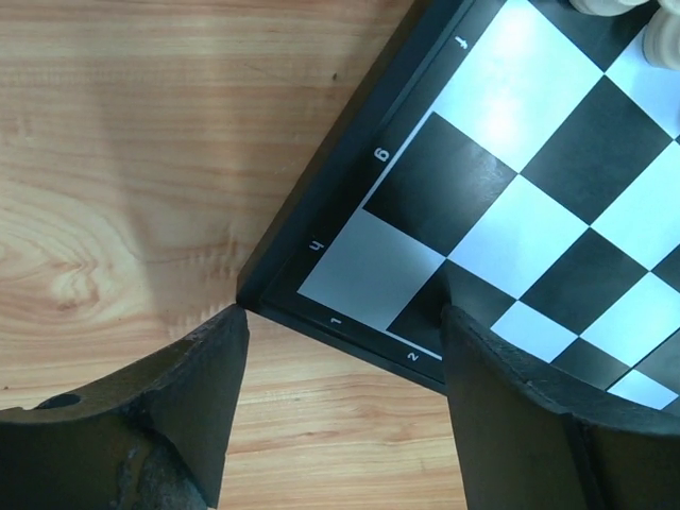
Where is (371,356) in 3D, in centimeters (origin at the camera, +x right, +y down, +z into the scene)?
(1.1, 3.5, 15.7)

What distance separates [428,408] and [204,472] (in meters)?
0.117

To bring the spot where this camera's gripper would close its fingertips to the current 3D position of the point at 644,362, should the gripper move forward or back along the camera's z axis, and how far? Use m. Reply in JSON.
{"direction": "forward", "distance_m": 0.021}

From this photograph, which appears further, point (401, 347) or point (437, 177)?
point (401, 347)

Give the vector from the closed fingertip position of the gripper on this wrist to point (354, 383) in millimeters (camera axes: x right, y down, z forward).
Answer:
(4, 32, 33)

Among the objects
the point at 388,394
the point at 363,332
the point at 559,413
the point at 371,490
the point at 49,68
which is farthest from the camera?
the point at 371,490

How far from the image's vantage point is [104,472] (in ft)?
0.197

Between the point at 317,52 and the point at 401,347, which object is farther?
the point at 401,347

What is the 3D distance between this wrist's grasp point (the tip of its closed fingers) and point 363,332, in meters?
0.009

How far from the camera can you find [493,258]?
0.462 feet

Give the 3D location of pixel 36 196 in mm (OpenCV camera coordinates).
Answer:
(-88, -17, 134)

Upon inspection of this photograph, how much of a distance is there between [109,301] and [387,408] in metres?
0.115

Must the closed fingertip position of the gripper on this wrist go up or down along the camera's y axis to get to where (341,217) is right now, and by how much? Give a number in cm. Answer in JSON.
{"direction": "up", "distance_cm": 2.9}

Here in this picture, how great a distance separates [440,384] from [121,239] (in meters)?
0.118

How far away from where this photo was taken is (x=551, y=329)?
0.157 metres

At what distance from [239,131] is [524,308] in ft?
0.348

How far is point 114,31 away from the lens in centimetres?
11.5

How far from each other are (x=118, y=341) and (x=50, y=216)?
0.049 m

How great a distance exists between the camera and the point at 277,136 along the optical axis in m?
0.132

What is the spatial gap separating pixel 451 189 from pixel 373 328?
52 millimetres

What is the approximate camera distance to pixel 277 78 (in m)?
0.124

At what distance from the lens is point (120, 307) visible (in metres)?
0.155

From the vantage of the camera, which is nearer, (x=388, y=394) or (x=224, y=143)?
(x=224, y=143)

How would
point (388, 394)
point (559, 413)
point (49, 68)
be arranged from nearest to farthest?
point (559, 413)
point (49, 68)
point (388, 394)

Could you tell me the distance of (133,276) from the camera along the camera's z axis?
0.149 metres

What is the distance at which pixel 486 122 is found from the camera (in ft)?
0.390

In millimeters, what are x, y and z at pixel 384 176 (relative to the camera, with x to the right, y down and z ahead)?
(12, -21, 125)
